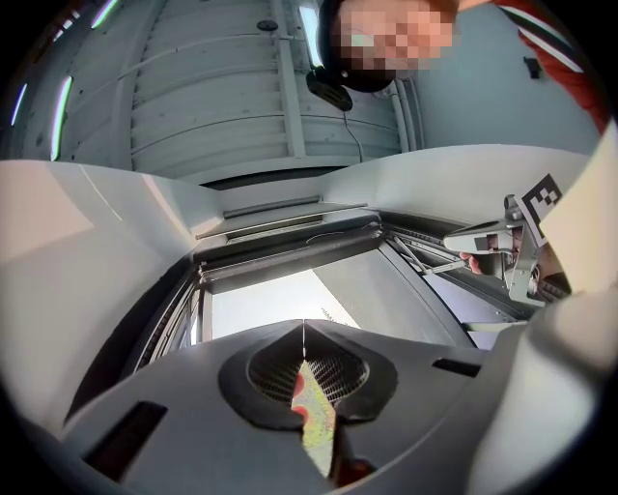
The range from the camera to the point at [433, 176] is 345 mm.
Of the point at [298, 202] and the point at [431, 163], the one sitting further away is the point at [298, 202].
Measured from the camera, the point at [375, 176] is 579 mm away.
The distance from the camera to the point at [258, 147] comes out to 1183 mm.
